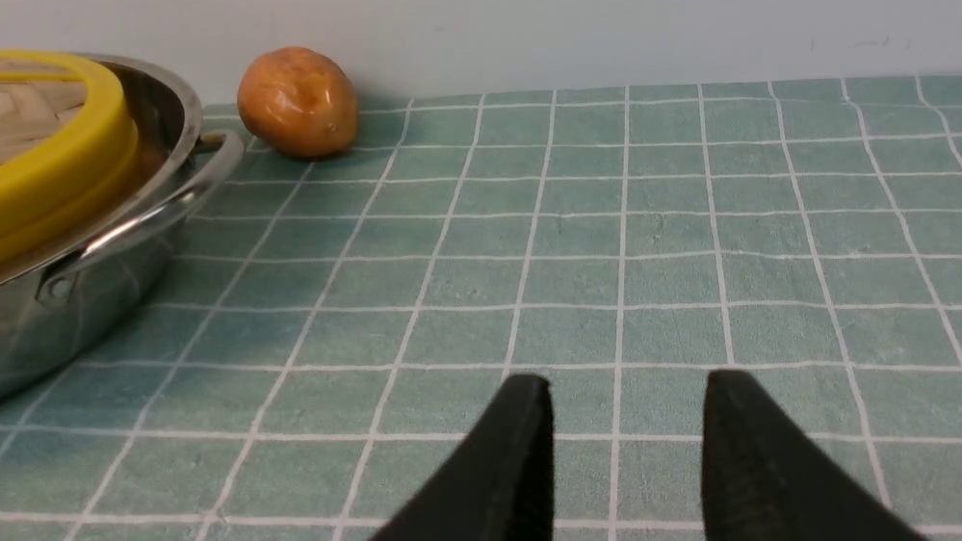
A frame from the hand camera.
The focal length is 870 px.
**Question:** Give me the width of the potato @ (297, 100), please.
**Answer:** 7.2 cm

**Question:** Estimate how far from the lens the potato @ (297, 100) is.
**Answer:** 51.0 cm

